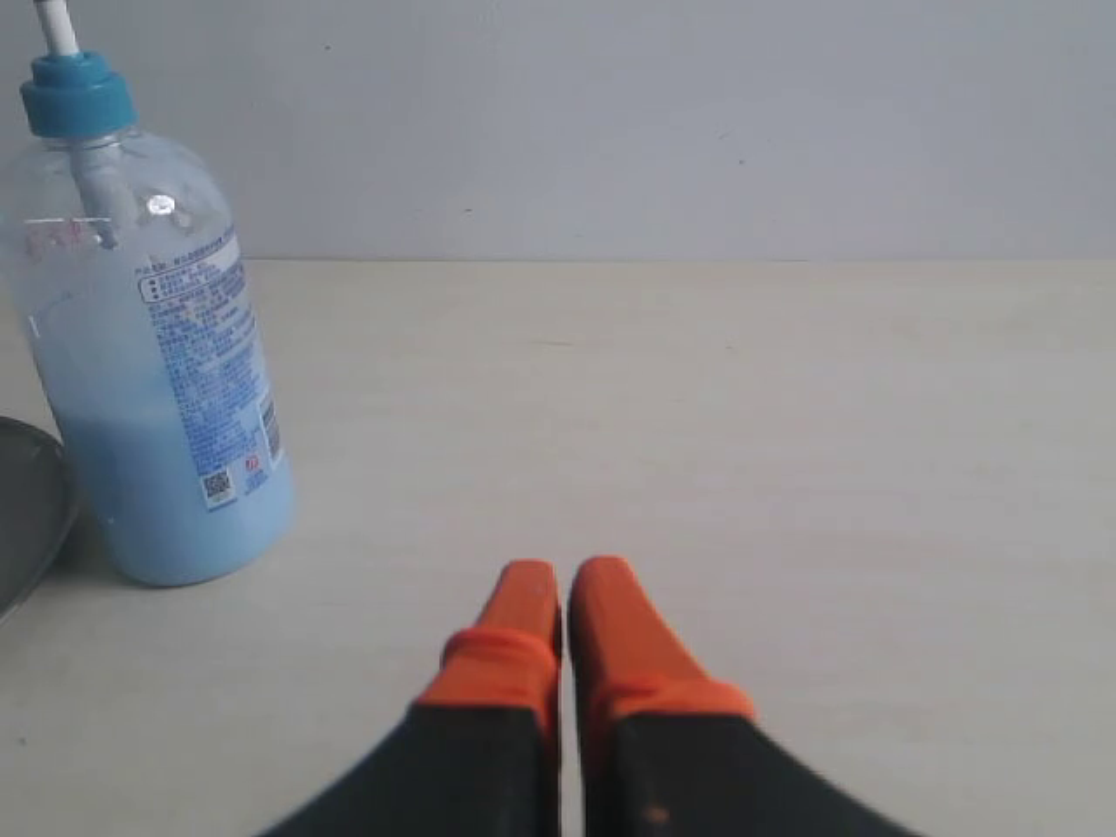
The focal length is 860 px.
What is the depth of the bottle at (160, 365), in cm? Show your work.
Actual size: about 20.0 cm
Opposite edges: (45, 54), (236, 569)
Size in the image = sqrt((236 - 45)^2 + (569 - 54)^2) = 549 px
Distance = focal length * actual size / size in the image = 860 * 20.0 / 549 = 31.3 cm
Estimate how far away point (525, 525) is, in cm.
39.7
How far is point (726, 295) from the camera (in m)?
0.594
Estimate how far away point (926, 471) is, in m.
0.427
